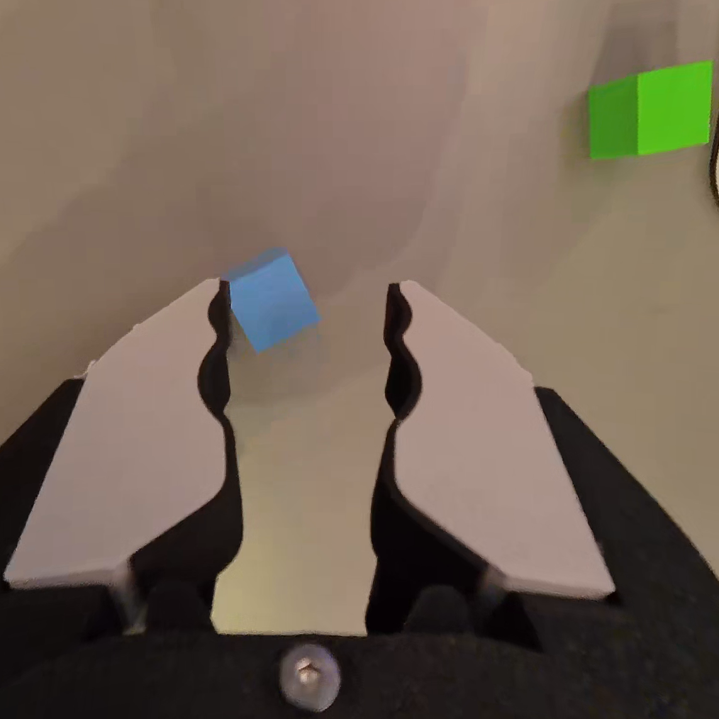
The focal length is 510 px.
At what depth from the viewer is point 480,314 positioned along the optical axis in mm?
210

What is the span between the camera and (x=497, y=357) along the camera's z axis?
0.338ft

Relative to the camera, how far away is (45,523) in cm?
6.5

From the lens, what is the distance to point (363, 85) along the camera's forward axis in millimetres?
170

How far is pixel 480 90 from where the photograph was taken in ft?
0.589

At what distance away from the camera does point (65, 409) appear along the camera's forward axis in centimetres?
8.0

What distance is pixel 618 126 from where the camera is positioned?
0.588 feet
